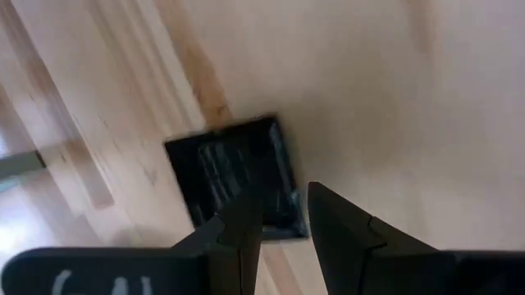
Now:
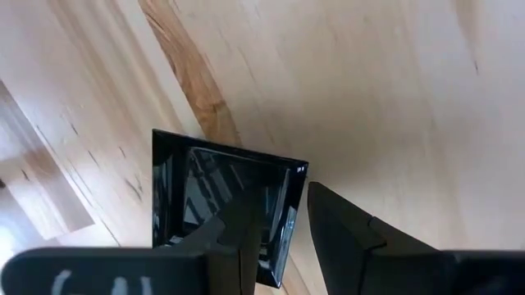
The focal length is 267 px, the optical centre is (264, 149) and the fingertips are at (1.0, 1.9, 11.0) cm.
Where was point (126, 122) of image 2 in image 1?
[147, 119]
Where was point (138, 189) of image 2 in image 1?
[152, 175]
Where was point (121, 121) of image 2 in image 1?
[143, 118]
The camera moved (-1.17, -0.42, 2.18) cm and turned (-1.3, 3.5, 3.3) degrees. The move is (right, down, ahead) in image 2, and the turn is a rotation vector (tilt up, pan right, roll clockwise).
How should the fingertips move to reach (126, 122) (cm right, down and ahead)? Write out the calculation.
Match in image 1: (147, 119)
Lens distortion: small
With the camera's turn undone = (147, 119) rotated by (1.3, -3.5, -3.3) degrees = (125, 119)
Parallax in y = 119 - 122 = -3 px, too small to triangulate
Depth ≈ 12.4 cm
Right of the camera = (x - centre x) * depth / focal length = (126 - 264) * 12.4 / 267 = -6.4 cm
Down from the camera = (y - centre y) * depth / focal length = (122 - 149) * 12.4 / 267 = -1.3 cm
Offset = (right, down, depth) - fingertips = (-6.4, -1.3, 12.4) - (1.0, 1.9, 11.0) = (-7.4, -3.2, 1.4) cm
Would closing now pinch that exact spot? no
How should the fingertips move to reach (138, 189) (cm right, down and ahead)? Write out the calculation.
Match in image 1: (152, 175)
Lens distortion: small
With the camera's turn undone = (152, 175) rotated by (1.3, -3.5, -3.3) degrees = (134, 177)
Parallax in y = 177 - 189 = -12 px
Pixels from centre = 177 - 149 = 28 px
Depth = (focal length * move down - pixels from centre * move ahead) / parallax = (267 * (-0.42) - 28 * 2.18) / (-12) = (-112.14 - 61.04) / (-12) = -173.18 / (-12) = 14.4 cm
Right of the camera = (x - centre x) * depth / focal length = (138 - 264) * 14.4 / 267 = -6.8 cm
Down from the camera = (y - centre y) * depth / focal length = (189 - 149) * 14.4 / 267 = 2.2 cm
Offset = (right, down, depth) - fingertips = (-6.8, 2.2, 14.4) - (1.0, 1.9, 11.0) = (-7.8, 0.3, 3.4) cm
Would closing now pinch that exact spot? no
